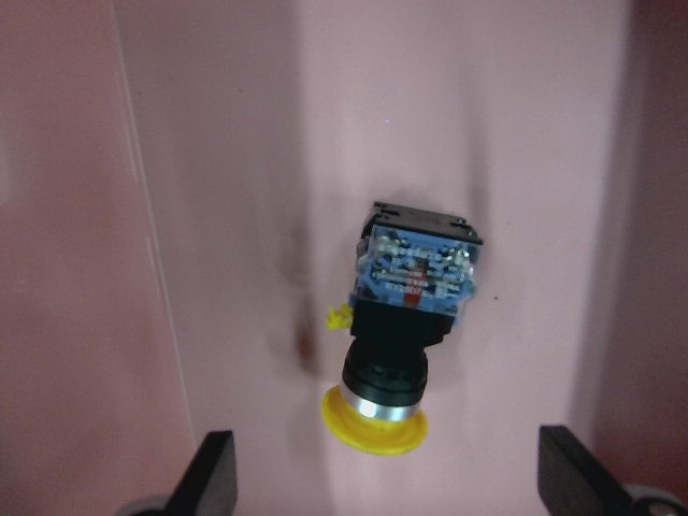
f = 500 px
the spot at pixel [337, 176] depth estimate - 6.5 in
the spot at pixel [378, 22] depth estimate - 5.9 in
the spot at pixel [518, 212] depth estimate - 6.7 in
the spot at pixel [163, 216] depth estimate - 6.8 in
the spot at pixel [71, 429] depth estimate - 5.4 in
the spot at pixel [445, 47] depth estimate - 5.9 in
